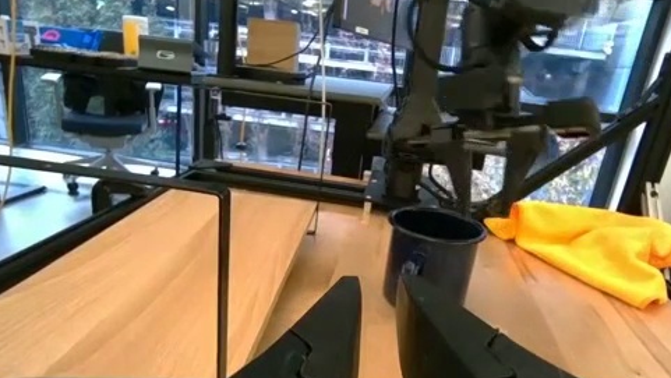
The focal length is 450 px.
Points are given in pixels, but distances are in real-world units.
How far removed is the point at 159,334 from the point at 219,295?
0.415 ft

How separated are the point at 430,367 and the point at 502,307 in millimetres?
462

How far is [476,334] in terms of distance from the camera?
0.236 feet

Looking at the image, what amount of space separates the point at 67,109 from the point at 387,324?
341.0 centimetres

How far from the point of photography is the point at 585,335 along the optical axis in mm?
457

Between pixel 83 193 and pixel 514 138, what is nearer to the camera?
pixel 514 138

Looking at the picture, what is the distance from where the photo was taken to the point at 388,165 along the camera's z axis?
2.505 feet

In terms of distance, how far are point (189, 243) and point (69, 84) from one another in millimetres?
3242

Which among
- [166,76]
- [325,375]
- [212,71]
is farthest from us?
[166,76]

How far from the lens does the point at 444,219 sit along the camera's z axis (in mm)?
486

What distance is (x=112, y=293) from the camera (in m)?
0.35

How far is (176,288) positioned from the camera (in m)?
0.37

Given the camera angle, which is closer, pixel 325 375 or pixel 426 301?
pixel 325 375

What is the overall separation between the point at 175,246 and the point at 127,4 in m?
3.16

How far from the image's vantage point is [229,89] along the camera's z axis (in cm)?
116.8

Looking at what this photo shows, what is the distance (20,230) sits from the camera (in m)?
2.43

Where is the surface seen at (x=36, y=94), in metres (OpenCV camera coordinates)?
(-2.172, -0.687, 3.325)

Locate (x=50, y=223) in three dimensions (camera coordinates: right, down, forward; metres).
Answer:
(-1.617, 0.200, 2.552)

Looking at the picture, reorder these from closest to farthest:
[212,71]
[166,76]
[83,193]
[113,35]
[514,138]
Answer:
[514,138] → [212,71] → [166,76] → [113,35] → [83,193]

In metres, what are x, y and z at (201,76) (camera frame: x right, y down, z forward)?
(-0.379, -0.319, 1.305)

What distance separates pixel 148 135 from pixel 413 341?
365.0 centimetres

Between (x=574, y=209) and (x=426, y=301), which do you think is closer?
(x=426, y=301)

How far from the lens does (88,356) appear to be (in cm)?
28.1
